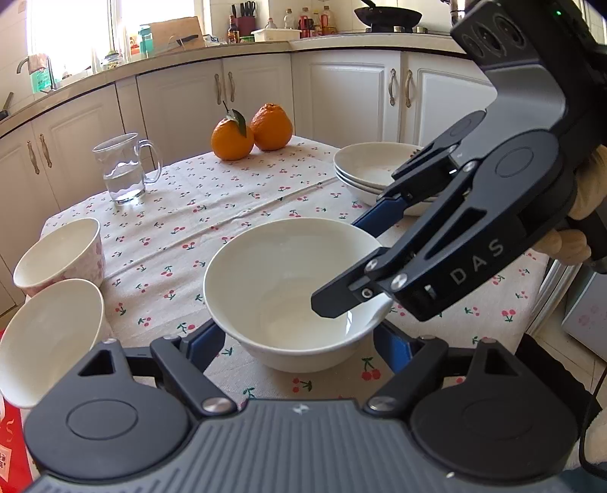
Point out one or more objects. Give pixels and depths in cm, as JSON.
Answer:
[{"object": "plain white bowl", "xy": [288, 281], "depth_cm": 19.3}]

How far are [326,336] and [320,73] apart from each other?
1.265m

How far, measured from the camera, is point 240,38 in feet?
4.085

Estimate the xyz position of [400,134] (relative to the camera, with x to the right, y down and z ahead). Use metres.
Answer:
(0.375, -0.455, 0.955)

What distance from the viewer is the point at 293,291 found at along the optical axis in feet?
0.626

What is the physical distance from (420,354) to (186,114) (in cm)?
123.3

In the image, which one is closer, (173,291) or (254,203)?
(173,291)

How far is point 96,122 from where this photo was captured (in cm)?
77.7

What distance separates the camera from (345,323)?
0.559 feet

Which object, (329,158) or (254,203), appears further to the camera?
(329,158)

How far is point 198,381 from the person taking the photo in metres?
0.069

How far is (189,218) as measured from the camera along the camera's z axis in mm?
324

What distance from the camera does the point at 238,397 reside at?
152 millimetres

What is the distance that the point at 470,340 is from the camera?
0.555ft

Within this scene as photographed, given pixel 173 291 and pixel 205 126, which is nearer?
pixel 173 291

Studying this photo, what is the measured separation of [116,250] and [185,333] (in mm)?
167

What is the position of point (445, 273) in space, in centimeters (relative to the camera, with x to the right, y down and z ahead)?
(4.7, 0.6, 8.4)

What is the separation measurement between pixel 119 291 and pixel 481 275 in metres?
0.267
